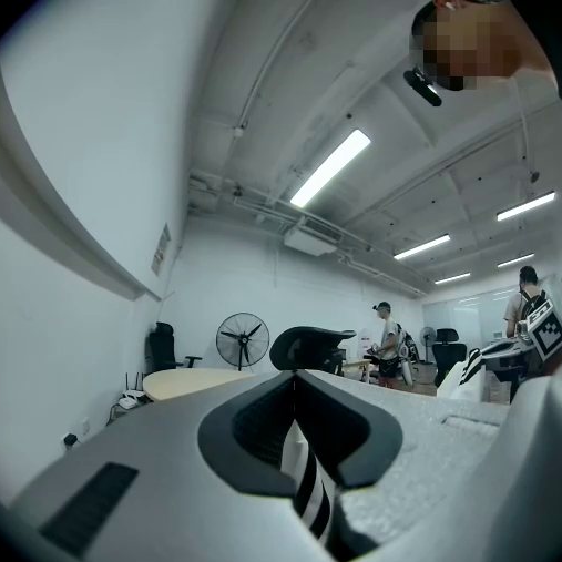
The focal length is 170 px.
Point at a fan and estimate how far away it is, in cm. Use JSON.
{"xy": [243, 334], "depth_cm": 231.2}
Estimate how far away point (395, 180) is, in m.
2.191
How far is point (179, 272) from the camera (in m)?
2.251
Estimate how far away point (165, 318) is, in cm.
200.9
